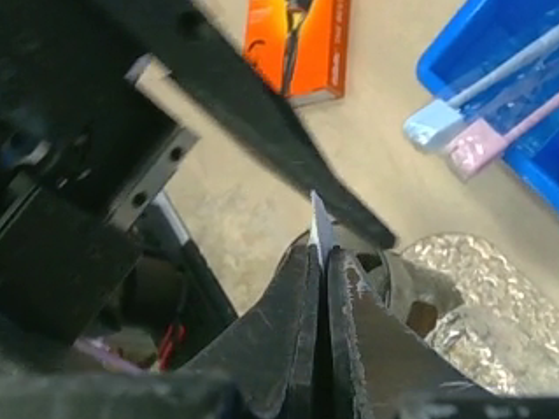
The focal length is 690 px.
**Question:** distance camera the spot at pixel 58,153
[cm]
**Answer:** 20.7 cm

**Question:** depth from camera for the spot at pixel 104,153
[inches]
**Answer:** 8.8 in

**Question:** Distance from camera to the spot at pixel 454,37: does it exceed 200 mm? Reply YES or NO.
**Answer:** YES

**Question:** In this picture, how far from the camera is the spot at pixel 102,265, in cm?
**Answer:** 22.6 cm

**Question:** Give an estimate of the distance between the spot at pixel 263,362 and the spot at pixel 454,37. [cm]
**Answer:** 35.9 cm

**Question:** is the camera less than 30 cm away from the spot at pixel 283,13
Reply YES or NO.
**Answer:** NO

